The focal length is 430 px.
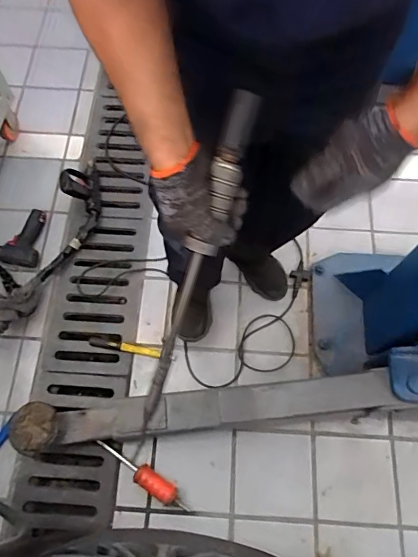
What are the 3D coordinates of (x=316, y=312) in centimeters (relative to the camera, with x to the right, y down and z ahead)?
(31.9, 10.0, 126.5)

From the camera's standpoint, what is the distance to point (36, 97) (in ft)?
5.083

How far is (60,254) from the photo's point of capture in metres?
1.306

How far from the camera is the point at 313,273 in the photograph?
1312 mm

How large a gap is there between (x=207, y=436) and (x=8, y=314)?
2.103 feet

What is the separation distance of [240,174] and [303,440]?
0.863 meters

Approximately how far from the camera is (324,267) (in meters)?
1.301

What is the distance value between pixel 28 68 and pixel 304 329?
4.517 feet

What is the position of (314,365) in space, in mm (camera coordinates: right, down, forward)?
(296, 244, 1197)

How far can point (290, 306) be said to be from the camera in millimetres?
1276

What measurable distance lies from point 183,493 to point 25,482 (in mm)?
412

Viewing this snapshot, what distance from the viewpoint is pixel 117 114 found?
5.026ft

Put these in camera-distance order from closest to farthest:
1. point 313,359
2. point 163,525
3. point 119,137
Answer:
point 163,525
point 313,359
point 119,137

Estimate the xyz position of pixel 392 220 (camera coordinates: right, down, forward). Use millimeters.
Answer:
(582, -184, 1348)

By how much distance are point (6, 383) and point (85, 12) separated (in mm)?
1198

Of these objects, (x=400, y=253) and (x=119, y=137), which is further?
(x=119, y=137)

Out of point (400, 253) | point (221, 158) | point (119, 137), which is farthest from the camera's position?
point (119, 137)

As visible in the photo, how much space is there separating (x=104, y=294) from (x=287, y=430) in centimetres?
65.2

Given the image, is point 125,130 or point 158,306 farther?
point 125,130

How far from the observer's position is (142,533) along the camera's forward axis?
102.7cm

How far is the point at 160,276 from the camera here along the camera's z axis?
1306mm

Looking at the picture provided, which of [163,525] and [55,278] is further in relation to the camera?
[55,278]

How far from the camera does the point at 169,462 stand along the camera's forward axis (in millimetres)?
1119
